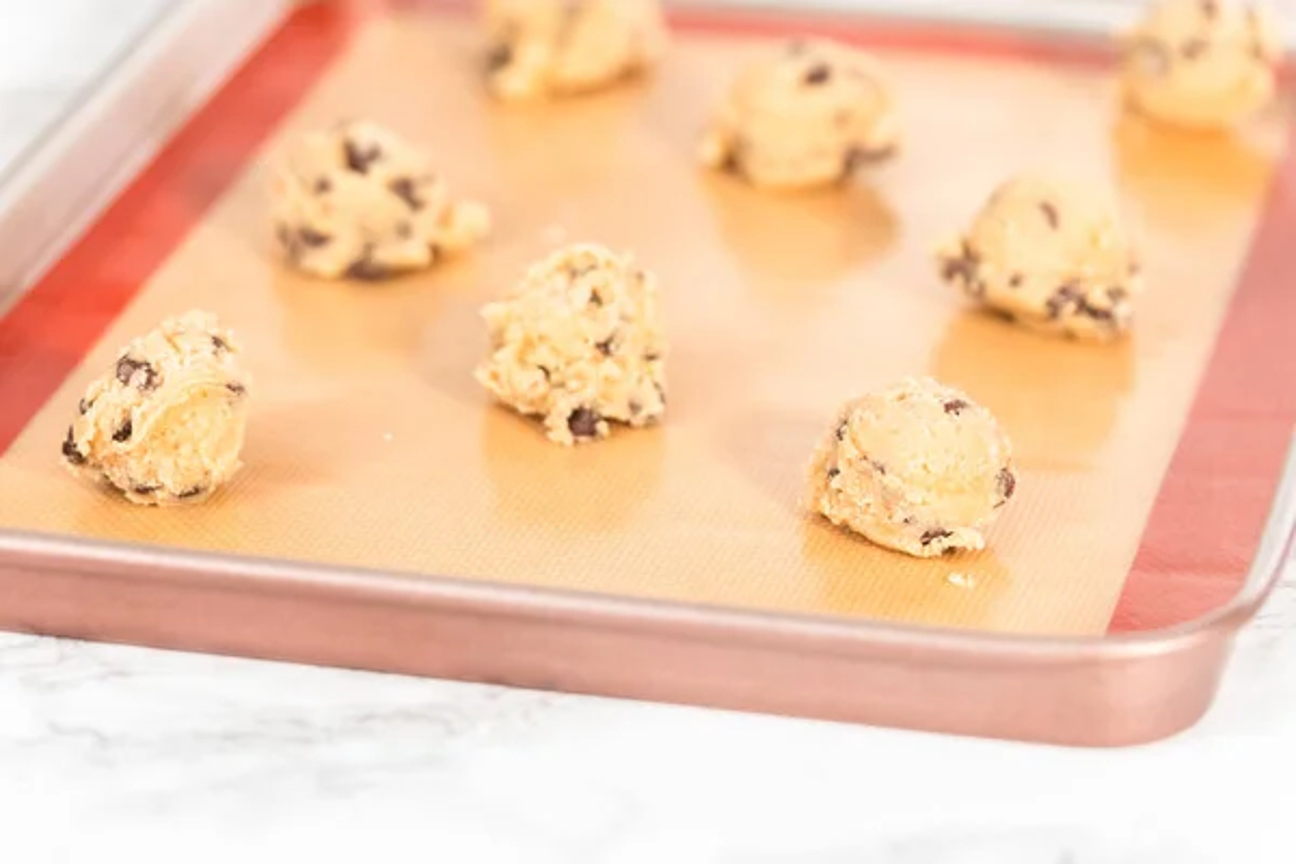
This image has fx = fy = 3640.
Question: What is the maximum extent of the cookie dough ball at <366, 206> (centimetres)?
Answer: 5.0 centimetres

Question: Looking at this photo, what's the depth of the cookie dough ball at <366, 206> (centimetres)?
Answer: 83.4 centimetres

